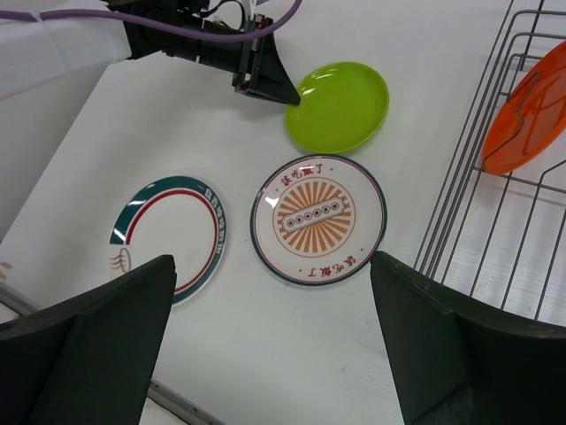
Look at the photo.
Would the orange plate @ column 529, row 121 sit on the left once the photo is rotated through 180 degrees?
=> yes
If the dish rack @ column 493, row 245 were slid sideways to the farther side edge of the photo, which edge would it reach, left or right?
=> left
